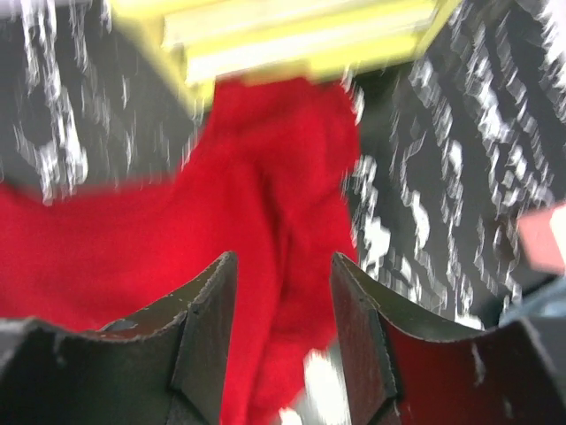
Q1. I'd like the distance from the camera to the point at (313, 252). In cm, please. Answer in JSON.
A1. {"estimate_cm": 37.4}

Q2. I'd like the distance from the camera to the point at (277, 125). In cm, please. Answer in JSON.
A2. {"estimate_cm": 37.4}

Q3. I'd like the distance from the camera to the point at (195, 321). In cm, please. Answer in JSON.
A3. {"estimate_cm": 8.2}

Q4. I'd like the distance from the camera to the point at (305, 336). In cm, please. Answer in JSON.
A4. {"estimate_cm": 36.7}

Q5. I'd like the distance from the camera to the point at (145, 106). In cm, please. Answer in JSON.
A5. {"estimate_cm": 39.4}

